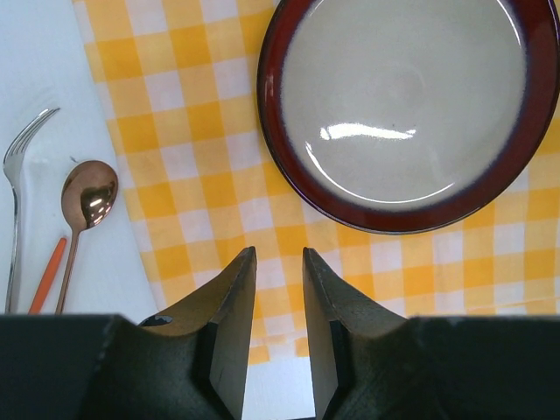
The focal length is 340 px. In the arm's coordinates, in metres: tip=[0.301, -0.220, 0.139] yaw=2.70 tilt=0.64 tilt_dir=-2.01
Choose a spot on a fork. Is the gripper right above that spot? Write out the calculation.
Fork: pixel (14, 155)
Where the gripper would land: (280, 198)
Offset right in the image: about -0.208 m
Offset up in the image: about 0.035 m
Image right, in the arm's axes = (cos(yaw), sin(yaw)) = (cos(2.70), sin(2.70)) = (-0.904, 0.427)
Image up, in the arm's axes = (-sin(yaw), cos(yaw)) = (-0.427, -0.904)
Move = offset right * image right + offset up * image up = -0.208 * (-0.904, 0.427) + 0.035 * (-0.427, -0.904) = (0.173, -0.120) m
Target = tip + move = (0.301, -0.220) + (0.173, -0.120) = (0.474, -0.340) m
Distance to move = sqrt(0.173^2 + (-0.120)^2) = 0.211 m
Lined up (within 0.02 m)? 0.211 >= 0.02, so no
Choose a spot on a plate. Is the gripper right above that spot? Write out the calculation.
Plate: pixel (405, 109)
Where the gripper would land: (280, 198)
Offset right in the image: about 0.090 m
Offset up in the image: about 0.067 m
Image right, in the arm's axes = (cos(yaw), sin(yaw)) = (cos(2.70), sin(2.70)) = (-0.904, 0.427)
Image up, in the arm's axes = (-sin(yaw), cos(yaw)) = (-0.427, -0.904)
Move = offset right * image right + offset up * image up = 0.090 * (-0.904, 0.427) + 0.067 * (-0.427, -0.904) = (-0.110, -0.022) m
Target = tip + move = (0.301, -0.220) + (-0.110, -0.022) = (0.191, -0.242) m
Distance to move = sqrt((-0.110)^2 + (-0.022)^2) = 0.112 m
Lined up (within 0.02 m)? 0.112 >= 0.02, so no
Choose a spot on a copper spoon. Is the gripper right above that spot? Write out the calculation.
Copper spoon: pixel (90, 188)
Where the gripper would land: (280, 198)
Offset right in the image: about -0.149 m
Offset up in the image: about 0.009 m
Image right, in the arm's axes = (cos(yaw), sin(yaw)) = (cos(2.70), sin(2.70)) = (-0.904, 0.427)
Image up, in the arm's axes = (-sin(yaw), cos(yaw)) = (-0.427, -0.904)
Move = offset right * image right + offset up * image up = -0.149 * (-0.904, 0.427) + 0.009 * (-0.427, -0.904) = (0.131, -0.072) m
Target = tip + move = (0.301, -0.220) + (0.131, -0.072) = (0.432, -0.292) m
Distance to move = sqrt(0.131^2 + (-0.072)^2) = 0.149 m
Lined up (within 0.02 m)? 0.149 >= 0.02, so no
